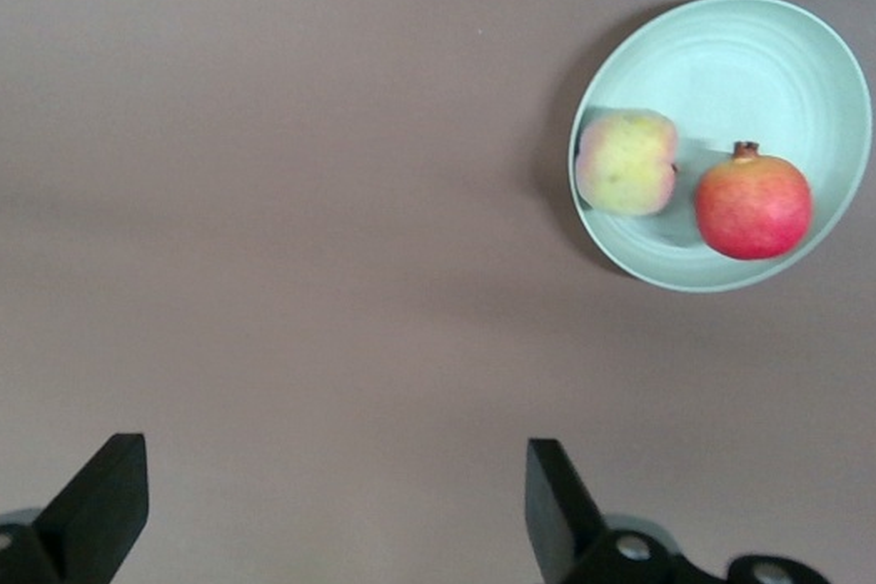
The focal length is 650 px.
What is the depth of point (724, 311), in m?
0.545
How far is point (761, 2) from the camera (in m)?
0.461
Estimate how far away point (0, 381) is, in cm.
57.6
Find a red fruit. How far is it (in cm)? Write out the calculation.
Location: (753, 199)
Opposite edges: (712, 166), (793, 248)
Apparent size = √((793 − 712)² + (248 − 166)²) = 115 px
True size ≈ 7.6 cm
Distance = focal length × true size ÷ apparent size = 650 × 7.6 ÷ 115 = 43.0 cm
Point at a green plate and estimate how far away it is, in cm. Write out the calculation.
Location: (735, 65)
Opposite edges: (609, 254), (833, 30)
Apparent size = √((833 − 609)² + (254 − 30)²) = 317 px
True size ≈ 22.7 cm
Distance = focal length × true size ÷ apparent size = 650 × 22.7 ÷ 317 = 46.5 cm
